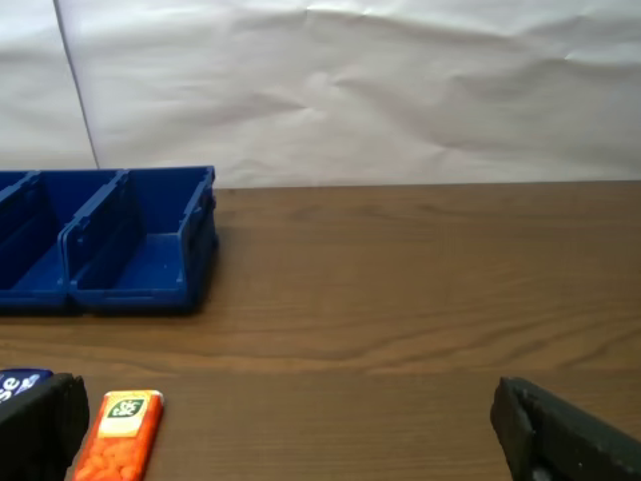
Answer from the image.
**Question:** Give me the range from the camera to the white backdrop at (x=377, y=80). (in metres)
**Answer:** Relative to the camera, the white backdrop at (x=377, y=80) sits at a depth of 0.523 metres.

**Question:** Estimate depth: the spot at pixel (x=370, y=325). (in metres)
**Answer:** Along the camera's viewing axis, the spot at pixel (x=370, y=325) is 0.363 metres out.

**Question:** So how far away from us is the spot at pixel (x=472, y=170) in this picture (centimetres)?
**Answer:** Measured from the camera, the spot at pixel (x=472, y=170) is 59.1 centimetres away.

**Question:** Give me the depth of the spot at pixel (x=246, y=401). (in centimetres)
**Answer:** In this image, the depth of the spot at pixel (x=246, y=401) is roughly 29.4 centimetres.

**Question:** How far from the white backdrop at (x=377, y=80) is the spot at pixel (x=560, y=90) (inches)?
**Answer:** Straight-line distance, the spot at pixel (x=560, y=90) to the white backdrop at (x=377, y=80): 8.7 inches.

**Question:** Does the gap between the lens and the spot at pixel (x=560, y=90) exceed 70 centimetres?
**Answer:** no

